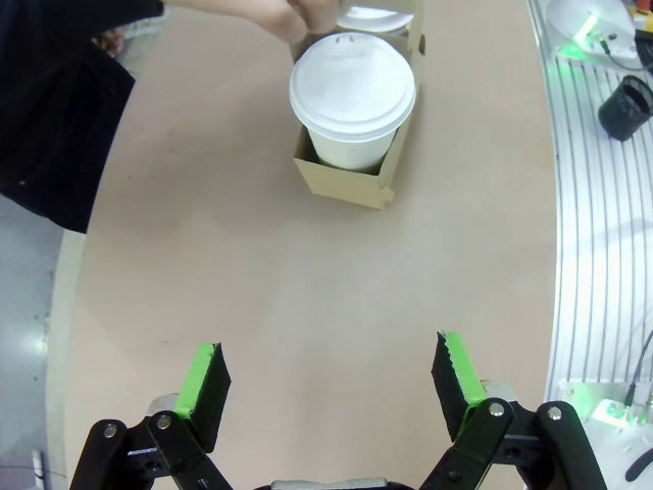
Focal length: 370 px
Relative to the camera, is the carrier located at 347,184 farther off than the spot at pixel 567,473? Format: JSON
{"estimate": true}
